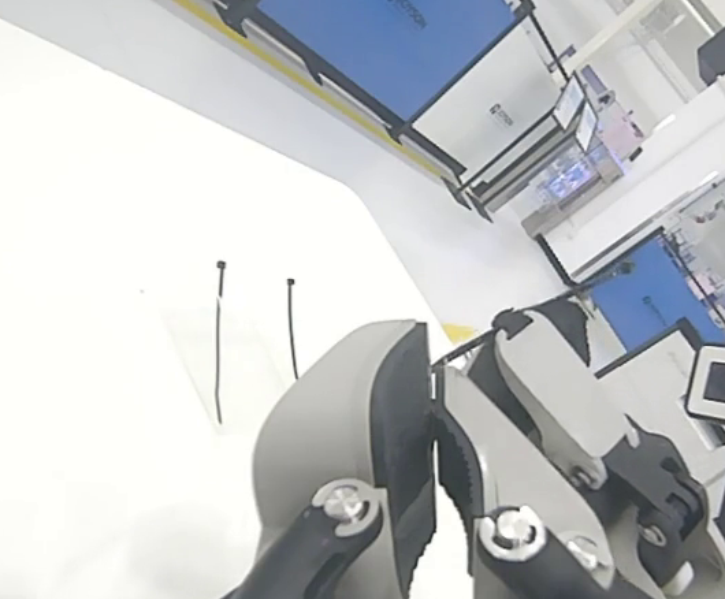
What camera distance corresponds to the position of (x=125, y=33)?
5.968ft

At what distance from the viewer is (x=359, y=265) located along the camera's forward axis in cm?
65.6

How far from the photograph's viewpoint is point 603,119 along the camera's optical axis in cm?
373.4

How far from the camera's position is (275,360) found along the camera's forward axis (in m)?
0.45

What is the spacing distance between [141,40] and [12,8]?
396mm

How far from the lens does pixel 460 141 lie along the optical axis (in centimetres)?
361.4

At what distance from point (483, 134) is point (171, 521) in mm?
3582

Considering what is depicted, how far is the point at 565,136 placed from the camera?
359.9 centimetres

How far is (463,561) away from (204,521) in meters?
0.23

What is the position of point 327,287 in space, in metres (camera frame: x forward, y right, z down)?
(0.578, -0.031, -0.009)

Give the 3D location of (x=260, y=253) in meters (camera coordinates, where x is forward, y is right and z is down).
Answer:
(0.527, -0.082, -0.036)

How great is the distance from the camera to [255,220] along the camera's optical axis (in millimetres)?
550

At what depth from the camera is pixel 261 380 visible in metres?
0.42

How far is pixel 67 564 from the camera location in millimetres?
252

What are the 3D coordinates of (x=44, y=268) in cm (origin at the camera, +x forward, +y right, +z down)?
(34.4, -16.4, -1.4)
